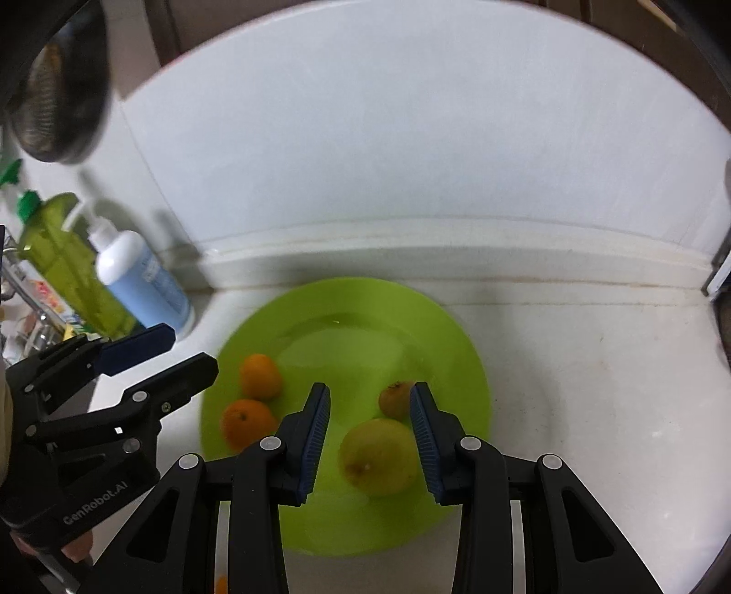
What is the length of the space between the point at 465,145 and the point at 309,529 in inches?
11.07

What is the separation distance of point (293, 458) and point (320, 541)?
0.117 metres

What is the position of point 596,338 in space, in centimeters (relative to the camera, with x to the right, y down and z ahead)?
(21.2, 2.3, 19.9)

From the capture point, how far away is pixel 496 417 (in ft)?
0.592

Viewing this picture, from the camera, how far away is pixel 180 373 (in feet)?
0.353

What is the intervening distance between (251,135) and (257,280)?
0.511ft

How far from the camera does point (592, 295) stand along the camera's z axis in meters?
0.226

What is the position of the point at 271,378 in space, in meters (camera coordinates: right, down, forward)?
(-0.072, 0.047, 0.195)

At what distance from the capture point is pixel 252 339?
0.755 feet

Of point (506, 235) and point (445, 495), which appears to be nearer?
point (445, 495)

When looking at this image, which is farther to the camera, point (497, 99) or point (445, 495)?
point (497, 99)

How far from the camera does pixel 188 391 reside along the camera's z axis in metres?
0.108

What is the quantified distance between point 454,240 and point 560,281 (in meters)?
0.127

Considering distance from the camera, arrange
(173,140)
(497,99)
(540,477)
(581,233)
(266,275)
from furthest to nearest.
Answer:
(266,275) → (581,233) → (173,140) → (497,99) → (540,477)

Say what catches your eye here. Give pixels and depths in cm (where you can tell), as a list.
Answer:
- green bottle (68, 270)
- green plate (346, 301): 24.2 cm
- small brown fruit (394, 401): 17.7 cm
- yellow pear-like fruit (378, 457): 13.1 cm

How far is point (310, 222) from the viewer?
0.787 feet

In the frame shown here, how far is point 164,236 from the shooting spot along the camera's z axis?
0.832 ft

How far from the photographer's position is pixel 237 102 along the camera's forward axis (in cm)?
14.5
